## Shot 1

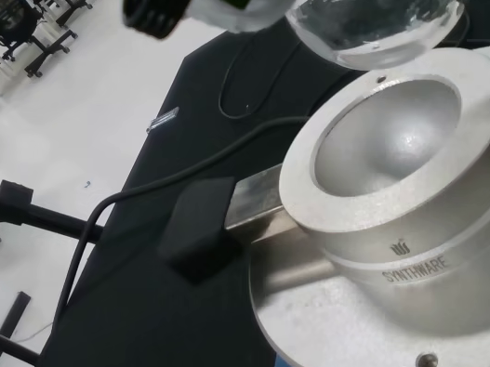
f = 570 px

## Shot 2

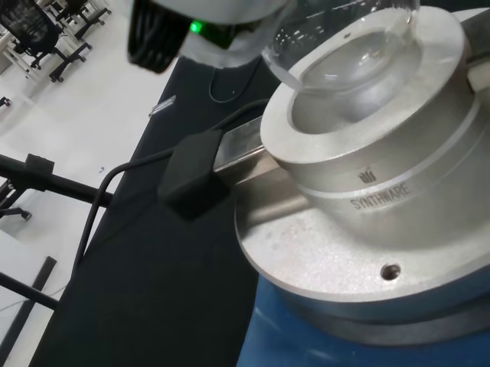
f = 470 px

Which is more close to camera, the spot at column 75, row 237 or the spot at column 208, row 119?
spot at column 208, row 119
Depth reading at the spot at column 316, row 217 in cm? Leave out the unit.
17.3
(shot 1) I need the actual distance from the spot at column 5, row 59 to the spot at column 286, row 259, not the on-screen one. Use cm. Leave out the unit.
708.4
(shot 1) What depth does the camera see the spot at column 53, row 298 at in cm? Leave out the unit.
229.2
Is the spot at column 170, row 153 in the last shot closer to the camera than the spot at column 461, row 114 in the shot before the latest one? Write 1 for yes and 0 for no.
0
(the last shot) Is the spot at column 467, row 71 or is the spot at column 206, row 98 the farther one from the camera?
spot at column 206, row 98
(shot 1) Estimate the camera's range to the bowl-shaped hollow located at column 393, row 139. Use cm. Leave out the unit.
18.9
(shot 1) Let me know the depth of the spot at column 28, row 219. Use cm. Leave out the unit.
55.4
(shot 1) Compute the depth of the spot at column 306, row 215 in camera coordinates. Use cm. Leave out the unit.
17.3
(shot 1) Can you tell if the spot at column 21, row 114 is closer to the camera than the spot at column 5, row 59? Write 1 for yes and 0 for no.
1
